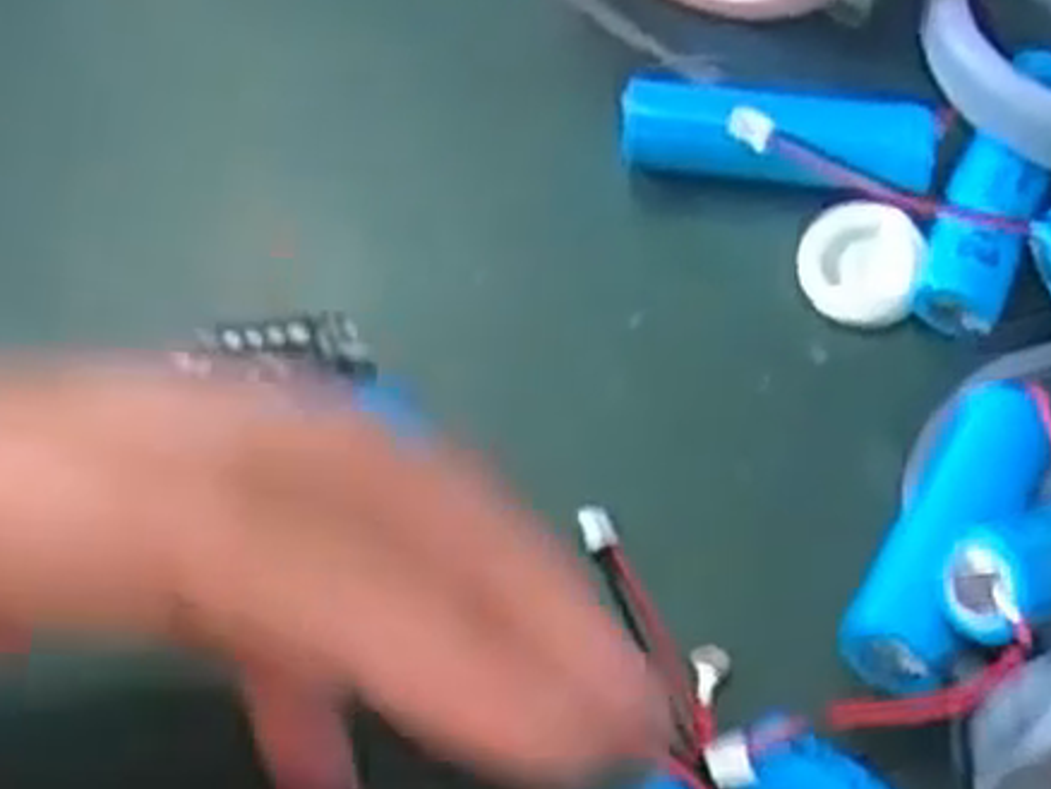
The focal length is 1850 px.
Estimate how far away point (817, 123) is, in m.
0.289
